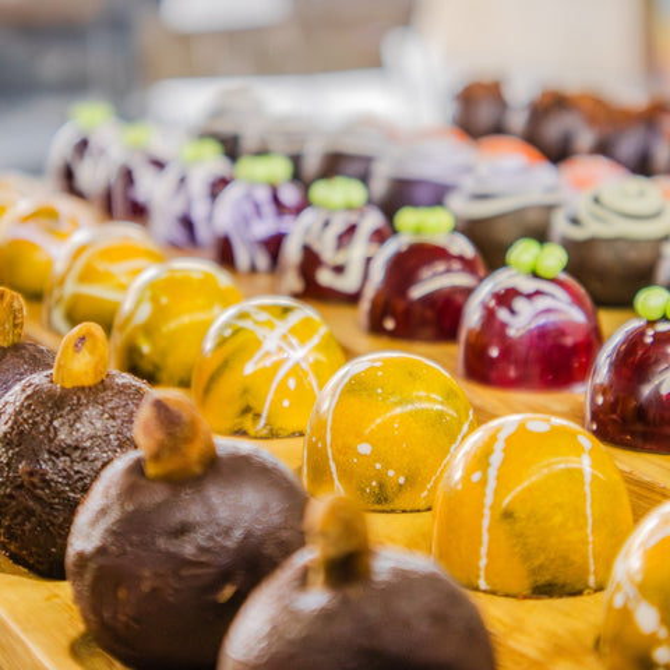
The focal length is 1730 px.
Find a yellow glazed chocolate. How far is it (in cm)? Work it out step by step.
Position in the image: (531, 510)
Edge pixels: (434, 518), (628, 501)
Size in pixels = sqrt((628 - 434)**2 + (518 - 501)**2) = 195 px
Actual size ~ 2.9 cm
Distance from the camera = focal length * actual size / size in pixels = 1730 * 2.9 / 195 = 25.7 cm
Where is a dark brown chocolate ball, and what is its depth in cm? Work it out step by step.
Position in the image: (567, 123)
Edge pixels: (522, 130), (612, 119)
Size in pixels = sqrt((612 - 522)**2 + (130 - 119)**2) = 91 px
Actual size ~ 3.1 cm
Distance from the camera = focal length * actual size / size in pixels = 1730 * 3.1 / 91 = 58.9 cm
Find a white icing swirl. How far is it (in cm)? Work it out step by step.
Position in the image: (505, 187)
Edge pixels: (447, 198), (559, 177)
Size in pixels = sqrt((559 - 447)**2 + (198 - 177)**2) = 114 px
Actual size ~ 2.8 cm
Distance from the camera = focal length * actual size / size in pixels = 1730 * 2.8 / 114 = 42.5 cm
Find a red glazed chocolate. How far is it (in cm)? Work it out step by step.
Position in the image: (529, 332)
Edge pixels: (459, 331), (599, 332)
Size in pixels = sqrt((599 - 459)**2 + (332 - 331)**2) = 140 px
Actual size ~ 2.7 cm
Distance from the camera = focal length * actual size / size in pixels = 1730 * 2.7 / 140 = 33.4 cm
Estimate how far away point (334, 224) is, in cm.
39.3
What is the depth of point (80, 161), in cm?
57.8
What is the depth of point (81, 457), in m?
0.26
